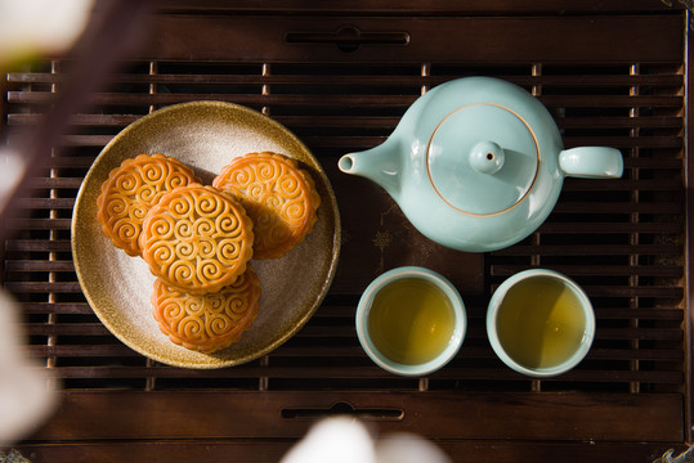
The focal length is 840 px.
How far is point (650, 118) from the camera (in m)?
0.559
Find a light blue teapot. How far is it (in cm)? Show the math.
Pixel: (478, 165)
Edge pixels: (339, 165), (622, 162)
Span in pixels = sqrt((622 - 339)^2 + (165 - 162)^2) = 283 px
Physical span ≈ 15.7 cm
Depth = focal length * physical span / span in pixels = 840 * 15.7 / 283 = 46.6 cm
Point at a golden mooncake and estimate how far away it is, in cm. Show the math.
Pixel: (197, 239)
Edge pixels: (140, 237), (253, 242)
Span in pixels = sqrt((253 - 140)^2 + (242 - 237)^2) = 113 px
Physical span ≈ 6.8 cm
Depth = focal length * physical span / span in pixels = 840 * 6.8 / 113 = 50.5 cm
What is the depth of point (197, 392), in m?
0.556
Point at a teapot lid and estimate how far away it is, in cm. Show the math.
Pixel: (483, 158)
Edge pixels: (430, 180), (534, 135)
Span in pixels = sqrt((534 - 430)^2 + (180 - 135)^2) = 113 px
Physical span ≈ 6.2 cm
Depth = focal length * physical span / span in pixels = 840 * 6.2 / 113 = 46.1 cm
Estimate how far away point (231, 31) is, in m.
0.555
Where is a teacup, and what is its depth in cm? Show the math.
Pixel: (411, 320)
Edge pixels: (359, 302), (462, 340)
Span in pixels = sqrt((462 - 359)^2 + (340 - 302)^2) = 110 px
Physical span ≈ 7.0 cm
Depth = focal length * physical span / span in pixels = 840 * 7.0 / 110 = 53.5 cm
